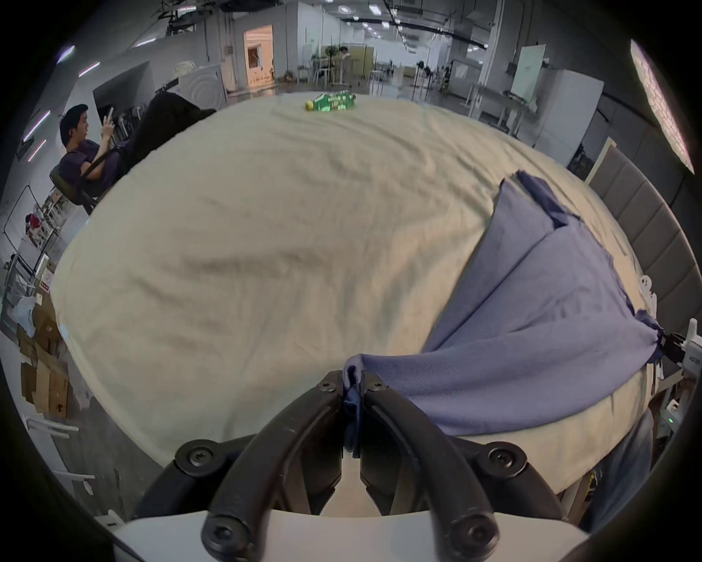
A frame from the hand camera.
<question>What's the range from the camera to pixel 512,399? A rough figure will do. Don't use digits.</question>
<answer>five inches</answer>
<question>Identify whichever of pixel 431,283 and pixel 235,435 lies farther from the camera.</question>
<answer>pixel 431,283</answer>
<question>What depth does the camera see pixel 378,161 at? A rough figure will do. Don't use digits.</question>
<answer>eleven inches</answer>
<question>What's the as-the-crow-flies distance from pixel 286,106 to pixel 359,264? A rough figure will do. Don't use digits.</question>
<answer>twenty-seven inches</answer>
